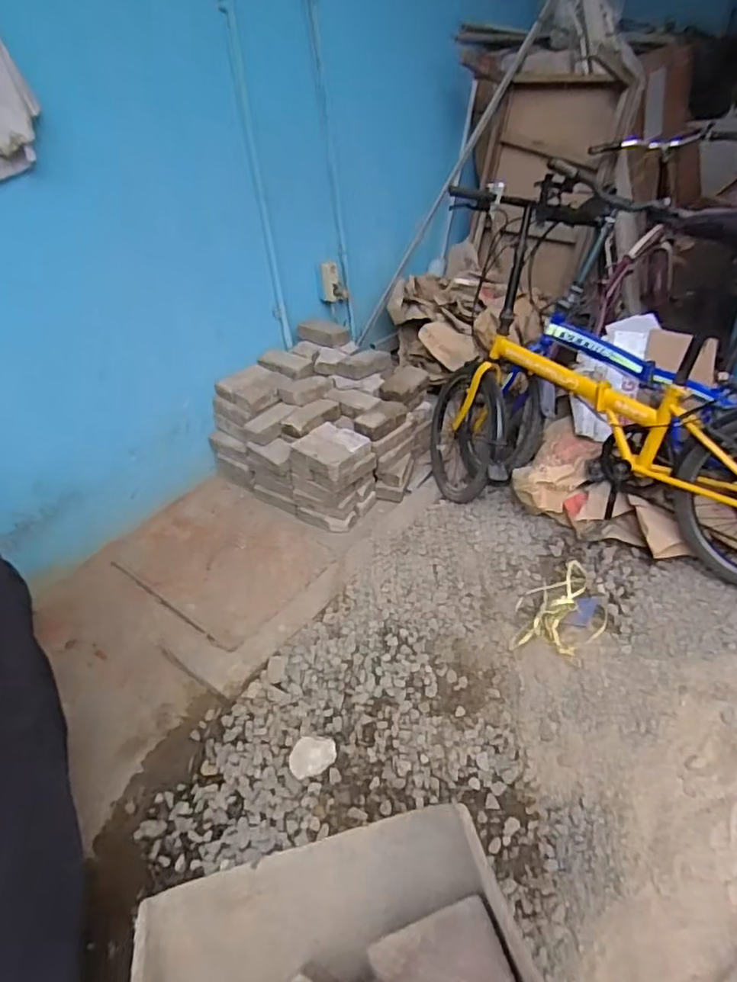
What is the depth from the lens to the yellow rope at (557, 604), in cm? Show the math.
Edge pixels: (512, 646), (591, 588)
Physical span parallel to the image plane ≈ 26.6 cm
Apparent span = √((591 - 512)² + (646 - 588)²) = 98 px
Focal length ≈ 610 px
Depth = focal length · physical span / apparent span = 610 · 26.6 / 98 = 165.6 cm
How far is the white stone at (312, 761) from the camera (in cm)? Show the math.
Edge pixels: (288, 758), (336, 758)
Physical span parallel to the image plane ≈ 12.0 cm
Apparent span = 336 - 288 = 48 px
Depth = focal length · physical span / apparent span = 610 · 12.0 / 48 = 152.5 cm
